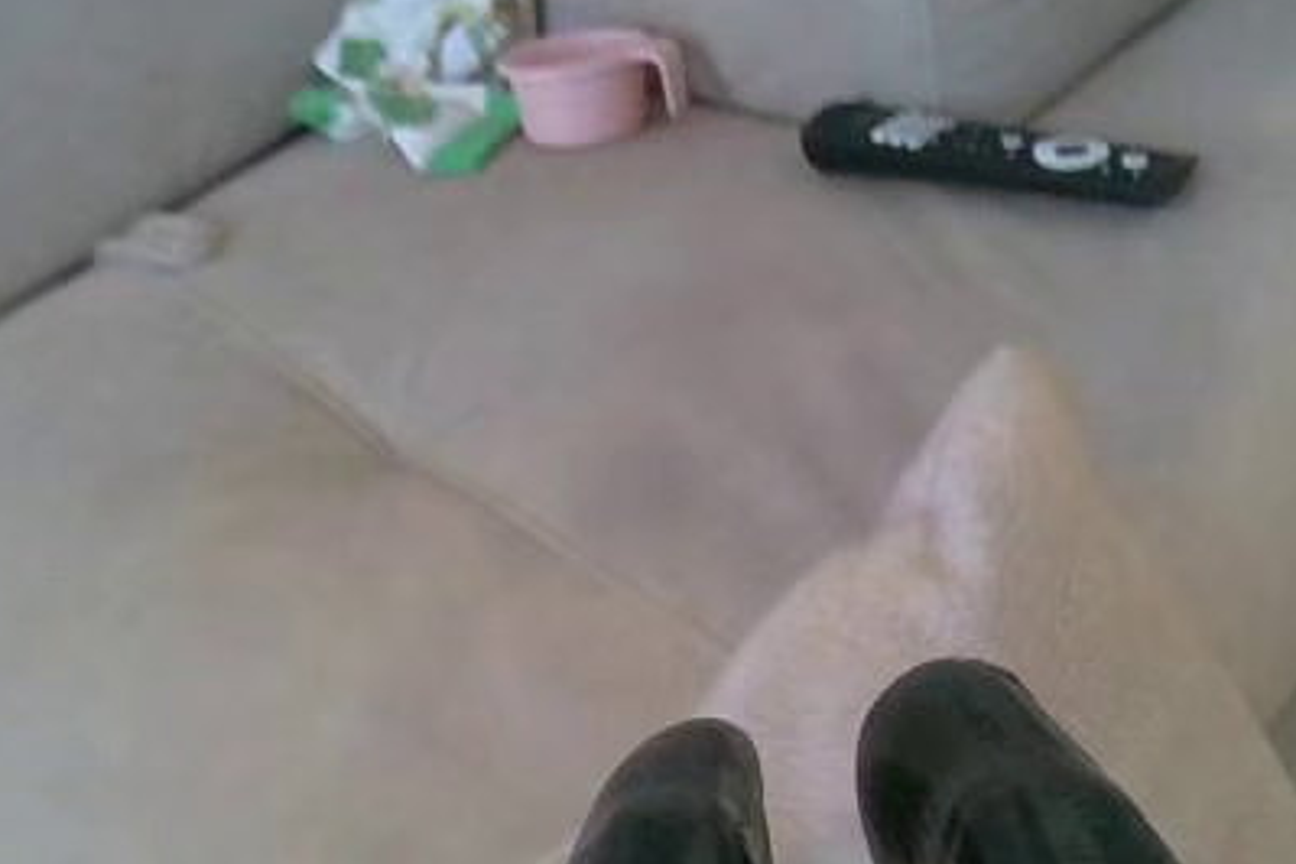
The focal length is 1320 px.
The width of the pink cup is 8.4cm.
